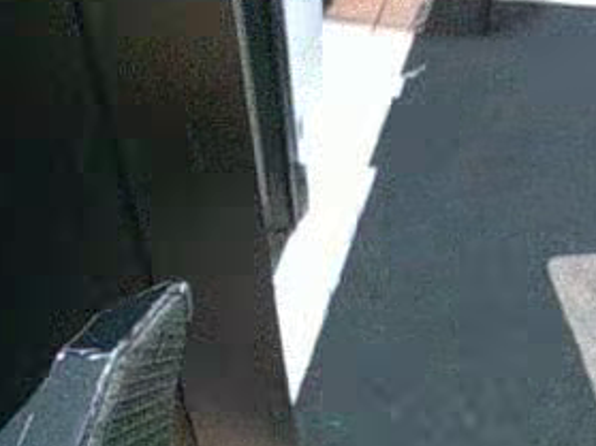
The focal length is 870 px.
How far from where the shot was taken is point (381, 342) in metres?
1.085

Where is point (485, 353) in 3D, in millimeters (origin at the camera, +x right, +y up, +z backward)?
(229, -159, -1059)

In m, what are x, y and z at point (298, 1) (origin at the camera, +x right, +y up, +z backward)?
(0.001, 0.291, -1.142)

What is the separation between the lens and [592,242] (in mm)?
1187

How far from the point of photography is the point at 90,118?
21.0cm

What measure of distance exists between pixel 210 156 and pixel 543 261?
0.953 meters

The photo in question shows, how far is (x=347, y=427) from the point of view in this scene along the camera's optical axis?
3.265 feet

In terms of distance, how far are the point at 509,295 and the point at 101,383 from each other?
1086mm

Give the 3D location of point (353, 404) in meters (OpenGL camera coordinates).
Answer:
(0.065, -0.211, -1.018)

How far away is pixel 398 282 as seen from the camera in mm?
1160

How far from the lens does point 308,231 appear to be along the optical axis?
49.38 inches

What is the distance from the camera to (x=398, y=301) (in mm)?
1133

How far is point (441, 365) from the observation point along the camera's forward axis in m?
1.050

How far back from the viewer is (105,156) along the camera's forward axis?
8.63 inches
